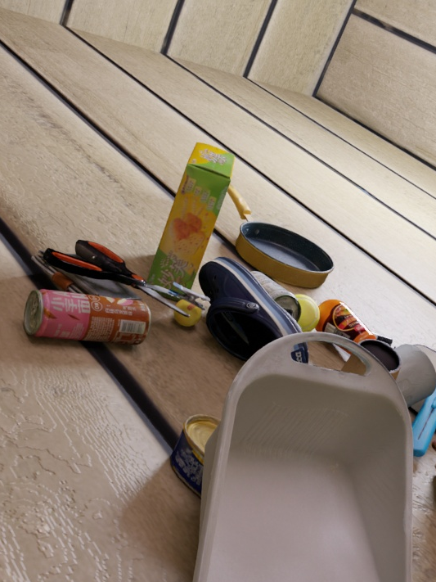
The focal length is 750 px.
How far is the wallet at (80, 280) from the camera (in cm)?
103.4
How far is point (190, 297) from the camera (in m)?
1.006
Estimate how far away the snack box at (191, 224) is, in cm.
116.2
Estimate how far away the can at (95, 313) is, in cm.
93.5
